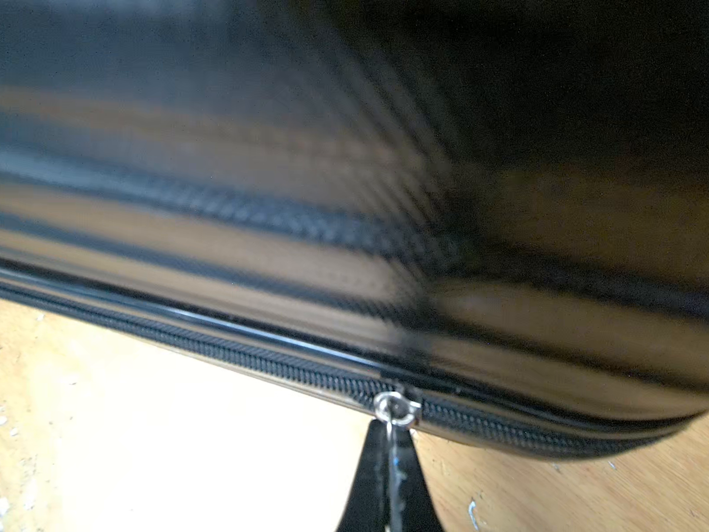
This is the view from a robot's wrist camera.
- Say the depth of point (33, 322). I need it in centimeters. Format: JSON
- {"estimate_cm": 22.8}
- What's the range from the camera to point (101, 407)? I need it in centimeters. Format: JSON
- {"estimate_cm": 19.7}
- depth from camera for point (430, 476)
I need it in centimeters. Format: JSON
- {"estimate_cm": 15.9}
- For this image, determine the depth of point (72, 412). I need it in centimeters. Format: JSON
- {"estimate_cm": 19.7}
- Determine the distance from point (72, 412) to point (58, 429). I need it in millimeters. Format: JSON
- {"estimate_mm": 10}
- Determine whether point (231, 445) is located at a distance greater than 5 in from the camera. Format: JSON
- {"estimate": true}
